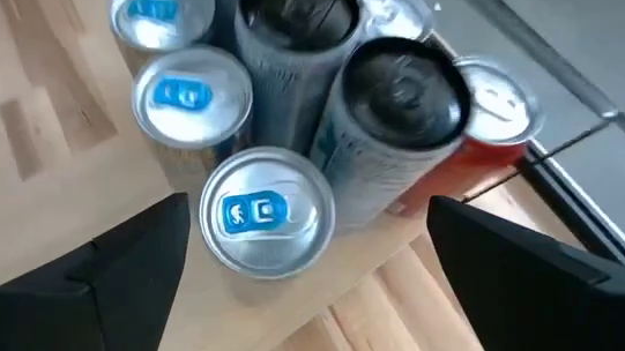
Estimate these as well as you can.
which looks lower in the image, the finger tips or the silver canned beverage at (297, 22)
The finger tips

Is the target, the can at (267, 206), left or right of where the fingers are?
Left

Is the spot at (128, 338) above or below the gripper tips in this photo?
Below

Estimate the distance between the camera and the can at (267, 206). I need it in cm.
About 14.4 centimetres

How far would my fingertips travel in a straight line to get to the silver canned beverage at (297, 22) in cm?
About 8.8 centimetres

